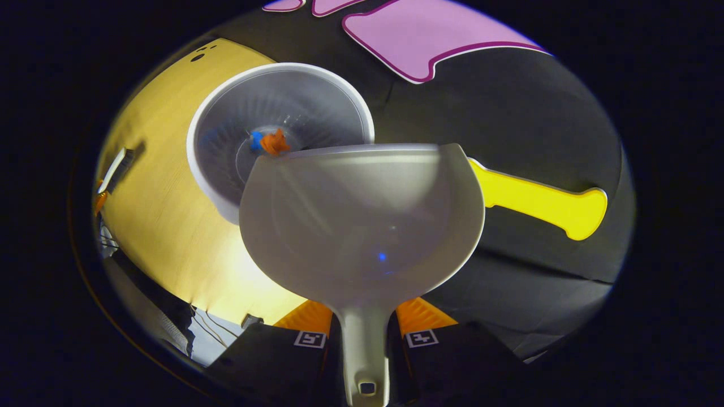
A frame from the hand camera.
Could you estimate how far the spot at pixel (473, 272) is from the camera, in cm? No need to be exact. 39cm
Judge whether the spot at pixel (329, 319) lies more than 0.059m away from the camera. yes
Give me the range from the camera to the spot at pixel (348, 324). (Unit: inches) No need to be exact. 3in
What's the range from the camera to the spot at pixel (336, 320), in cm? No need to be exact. 9cm
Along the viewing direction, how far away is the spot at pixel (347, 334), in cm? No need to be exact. 8cm
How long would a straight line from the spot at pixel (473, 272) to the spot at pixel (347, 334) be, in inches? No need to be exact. 17in
